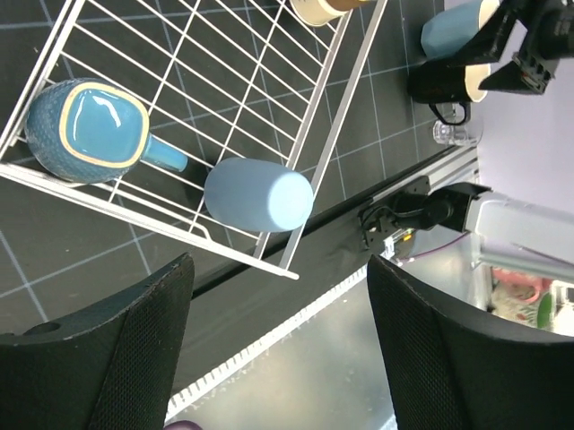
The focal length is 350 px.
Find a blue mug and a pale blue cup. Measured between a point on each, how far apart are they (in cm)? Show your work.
Blue mug: pixel (86, 127), depth ~ 21.1 cm
Pale blue cup: pixel (252, 194), depth ~ 31.0 cm
Gap across the image ~ 9.7 cm
Depth gap = 31.0 - 21.1 = 9.9 cm
Total distance = sqrt(gap across the image**2 + depth gap**2) = sqrt(9.7**2 + 9.9**2) = 13.9 cm
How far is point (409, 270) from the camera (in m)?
0.700
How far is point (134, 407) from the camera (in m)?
0.088
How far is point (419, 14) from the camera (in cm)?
62.4
